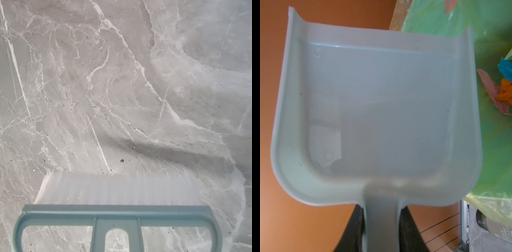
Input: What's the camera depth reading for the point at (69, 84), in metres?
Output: 0.282 meters
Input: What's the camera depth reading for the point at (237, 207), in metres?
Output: 0.181 meters
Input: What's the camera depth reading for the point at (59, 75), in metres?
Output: 0.292 meters
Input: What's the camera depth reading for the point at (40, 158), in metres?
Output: 0.260 meters
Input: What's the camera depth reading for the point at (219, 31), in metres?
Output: 0.238 meters
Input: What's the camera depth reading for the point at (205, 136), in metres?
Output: 0.208 meters
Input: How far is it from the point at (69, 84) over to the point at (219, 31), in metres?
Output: 0.163 meters
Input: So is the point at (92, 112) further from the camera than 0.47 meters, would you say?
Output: no
